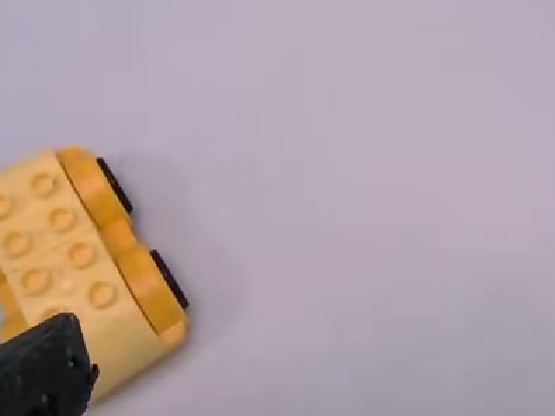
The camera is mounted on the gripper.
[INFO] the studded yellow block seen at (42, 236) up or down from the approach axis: down
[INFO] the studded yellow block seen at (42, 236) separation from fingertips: 14.4 cm
